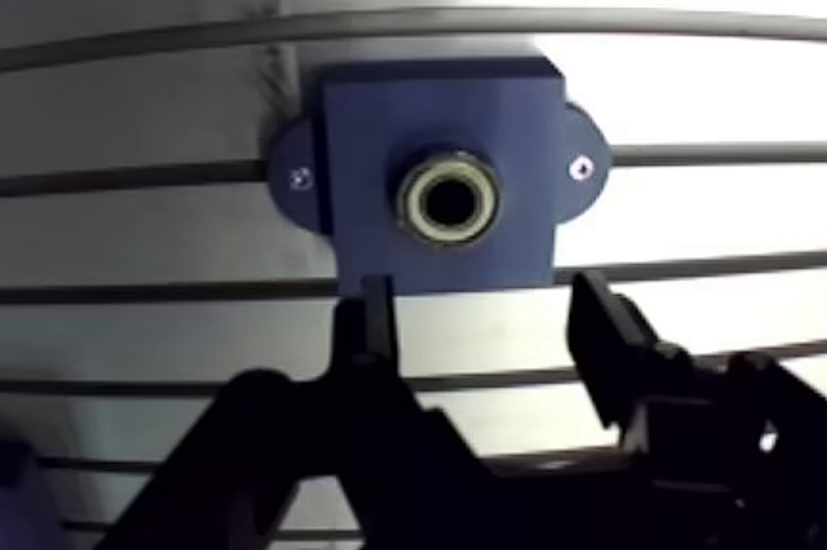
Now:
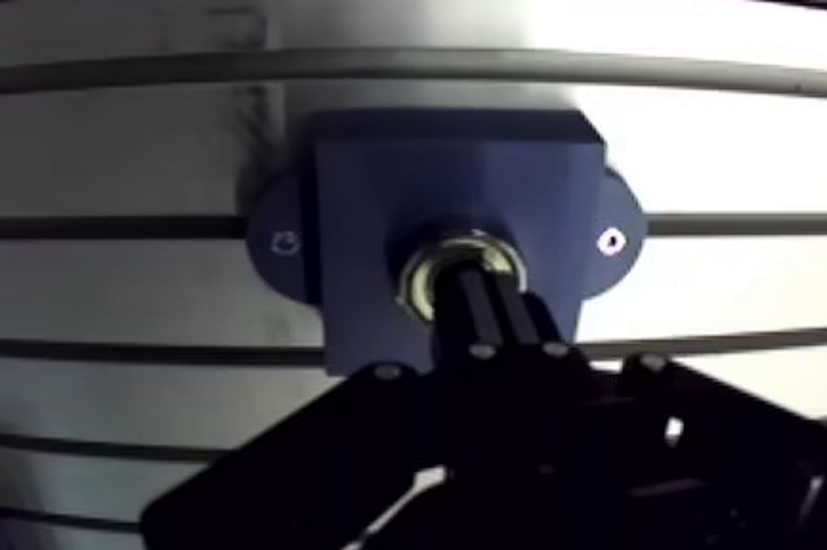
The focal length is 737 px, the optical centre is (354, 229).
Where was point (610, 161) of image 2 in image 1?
[571, 97]
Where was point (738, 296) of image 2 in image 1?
[707, 223]
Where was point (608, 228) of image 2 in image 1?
[578, 156]
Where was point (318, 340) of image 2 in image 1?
[331, 270]
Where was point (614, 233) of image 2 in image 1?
[584, 162]
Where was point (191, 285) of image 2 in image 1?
[220, 226]
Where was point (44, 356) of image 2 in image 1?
[87, 302]
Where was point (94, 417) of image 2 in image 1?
[133, 358]
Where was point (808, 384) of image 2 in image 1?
[785, 309]
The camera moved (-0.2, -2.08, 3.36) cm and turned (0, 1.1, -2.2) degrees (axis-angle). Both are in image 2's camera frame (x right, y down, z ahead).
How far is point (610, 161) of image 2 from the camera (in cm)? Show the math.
Match in image 1: (571, 97)
Lens distortion: too large to triangulate
Depth ≈ 20.8 cm
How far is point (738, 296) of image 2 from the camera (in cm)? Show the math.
Match in image 1: (707, 223)
Lens distortion: too large to triangulate
Depth ≈ 23.1 cm
